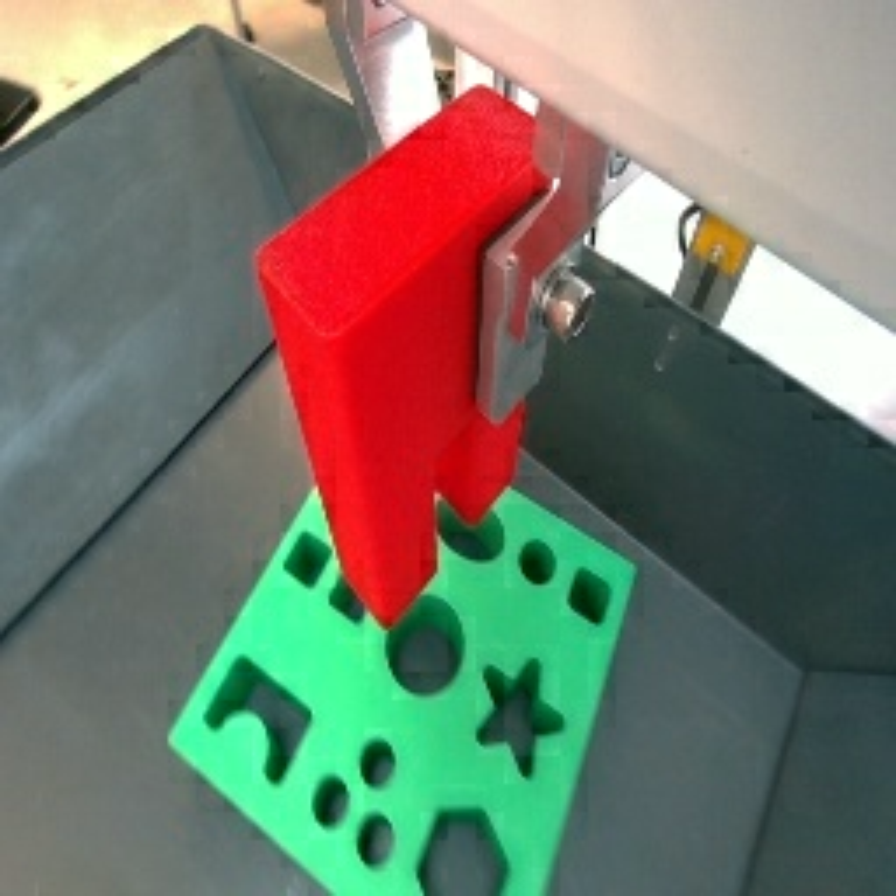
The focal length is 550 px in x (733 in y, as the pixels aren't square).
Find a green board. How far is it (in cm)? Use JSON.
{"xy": [442, 750], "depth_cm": 33.7}
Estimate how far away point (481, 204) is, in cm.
11.8
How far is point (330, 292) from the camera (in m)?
0.110
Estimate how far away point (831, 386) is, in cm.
51.3
